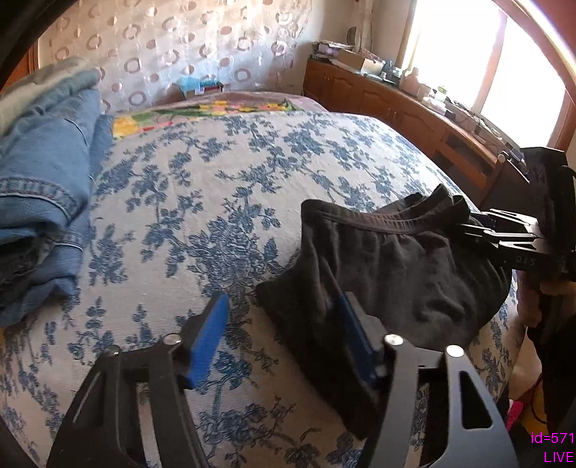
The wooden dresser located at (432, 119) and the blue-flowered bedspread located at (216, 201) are 135.9 cm apart.
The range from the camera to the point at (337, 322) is 10.4 cm.
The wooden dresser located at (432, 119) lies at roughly 91.6 cm from the camera.
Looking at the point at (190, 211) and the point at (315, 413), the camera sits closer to the point at (315, 413).
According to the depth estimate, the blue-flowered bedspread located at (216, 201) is 16.8 cm from the camera.
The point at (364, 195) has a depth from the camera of 19.7 cm.
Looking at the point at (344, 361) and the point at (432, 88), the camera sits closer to the point at (344, 361).
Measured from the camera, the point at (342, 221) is 13.2 cm away.
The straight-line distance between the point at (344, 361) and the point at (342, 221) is 8.1 cm.
